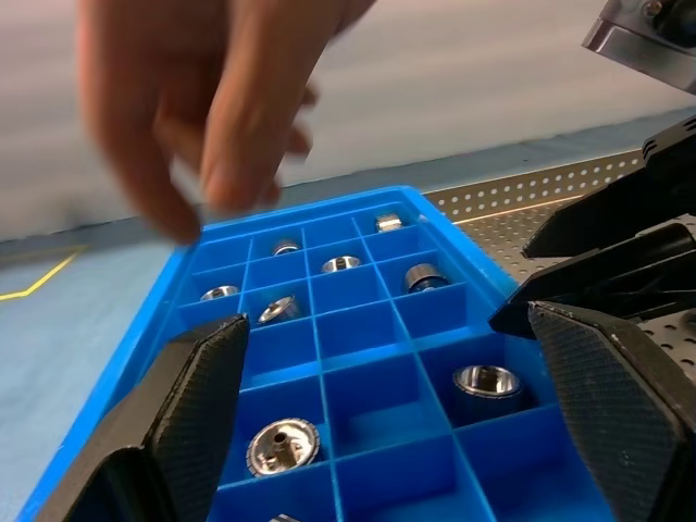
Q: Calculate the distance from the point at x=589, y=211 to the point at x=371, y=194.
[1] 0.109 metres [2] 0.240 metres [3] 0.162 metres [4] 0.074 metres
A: 2
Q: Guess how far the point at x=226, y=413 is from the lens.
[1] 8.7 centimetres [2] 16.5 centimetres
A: 1
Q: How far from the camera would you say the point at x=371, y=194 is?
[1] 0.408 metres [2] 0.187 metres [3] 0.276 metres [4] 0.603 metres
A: 1
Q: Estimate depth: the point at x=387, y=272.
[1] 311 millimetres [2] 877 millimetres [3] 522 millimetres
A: 1
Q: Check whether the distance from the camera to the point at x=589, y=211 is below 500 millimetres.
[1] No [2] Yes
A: 2
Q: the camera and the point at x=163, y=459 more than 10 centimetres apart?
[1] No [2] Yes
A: 1
